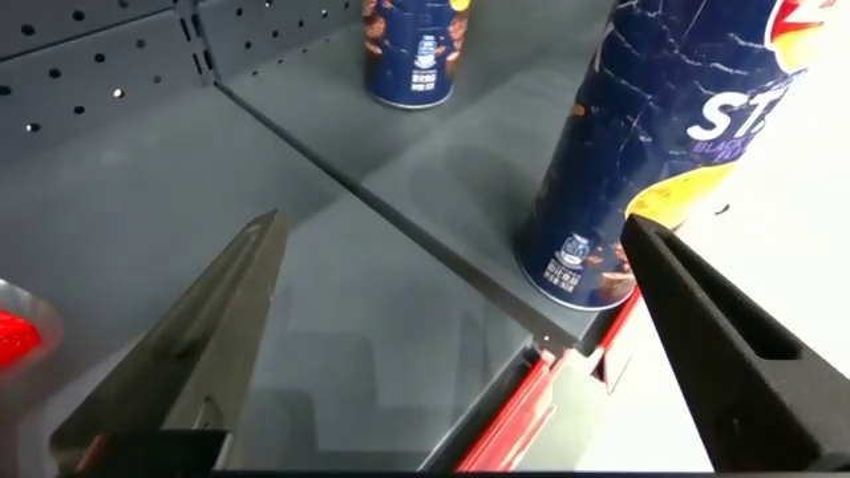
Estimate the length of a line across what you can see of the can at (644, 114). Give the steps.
Actual size ≈ 6.3 cm
Edges: (587, 72), (726, 174)
Apparent size = √((726 - 587)² + (174 - 72)²) = 172 px
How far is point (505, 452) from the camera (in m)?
0.203
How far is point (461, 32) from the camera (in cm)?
28.7
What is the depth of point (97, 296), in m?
0.211
